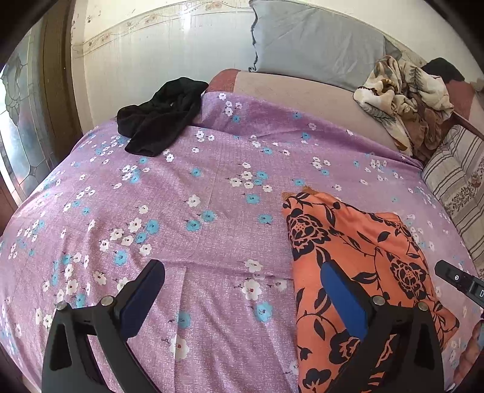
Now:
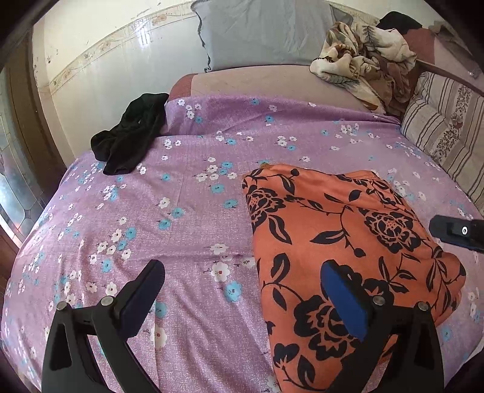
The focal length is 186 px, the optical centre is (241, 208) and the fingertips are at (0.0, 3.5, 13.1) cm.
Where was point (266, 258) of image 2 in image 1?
[311, 288]
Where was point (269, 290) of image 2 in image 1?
[311, 321]
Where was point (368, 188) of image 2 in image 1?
[395, 233]
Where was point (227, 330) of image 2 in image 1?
[254, 349]
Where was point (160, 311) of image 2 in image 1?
[183, 322]
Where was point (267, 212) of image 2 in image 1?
[314, 242]
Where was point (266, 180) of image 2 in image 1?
[311, 206]
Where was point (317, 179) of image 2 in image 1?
[354, 216]
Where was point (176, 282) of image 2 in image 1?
[203, 293]
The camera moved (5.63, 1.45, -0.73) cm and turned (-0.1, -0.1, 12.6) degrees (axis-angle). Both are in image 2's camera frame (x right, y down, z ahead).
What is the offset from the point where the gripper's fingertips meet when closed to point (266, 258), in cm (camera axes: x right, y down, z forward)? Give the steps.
In image 1: (311, 288)
Lens distortion: too large to triangulate
Depth ≈ 15.6 cm
Right of the camera = (x − centre x) × depth ÷ focal length = (266 − 241) × 15.6 ÷ 186 = 2.1 cm
Down from the camera = (y − centre y) × depth ÷ focal length = (258 − 208) × 15.6 ÷ 186 = 4.2 cm
From the fingertips = (right, down, depth) − fingertips = (2.1, 4.2, 15.6) − (0.0, 3.5, 13.1) = (2.1, 0.7, 2.5) cm
Between the fingers? no
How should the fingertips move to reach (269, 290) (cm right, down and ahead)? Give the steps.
In image 1: (311, 321)
Lens distortion: too large to triangulate
Depth ≈ 13.7 cm
Right of the camera ≈ 2.2 cm
Down from the camera ≈ 6.6 cm
From the fingertips = (right, down, depth) − fingertips = (2.2, 6.6, 13.7) − (0.0, 3.5, 13.1) = (2.2, 3.1, 0.6) cm
Between the fingers? no
